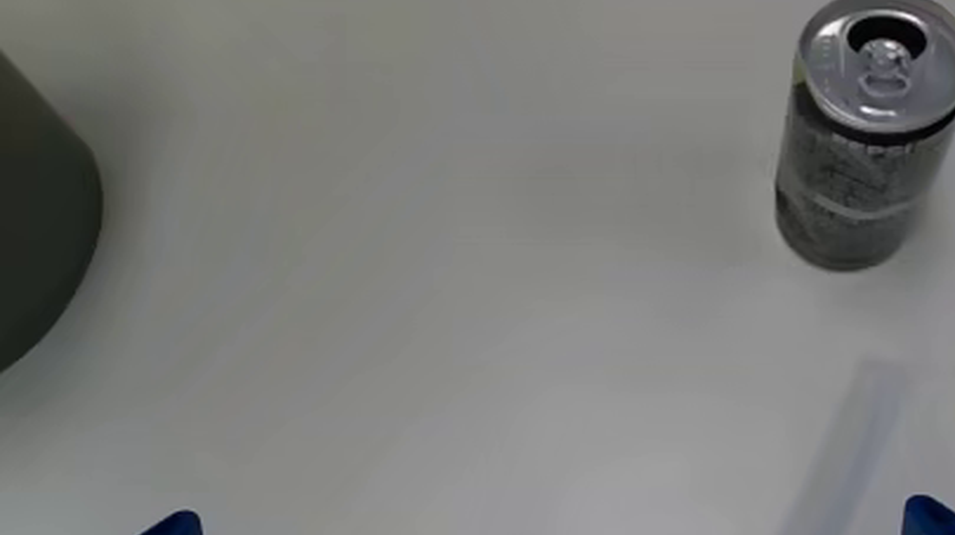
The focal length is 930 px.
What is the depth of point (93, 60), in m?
0.463
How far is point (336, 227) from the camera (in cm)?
40.2
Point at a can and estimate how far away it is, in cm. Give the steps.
Pixel: (873, 102)
Opposite edges: (788, 103), (943, 155)
Size in pixels = √((943 − 788)² + (155 − 103)²) = 163 px
True size ≈ 5.0 cm
Distance = focal length × true size ÷ size in pixels = 930 × 5.0 ÷ 163 = 28.5 cm
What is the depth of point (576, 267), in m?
0.378
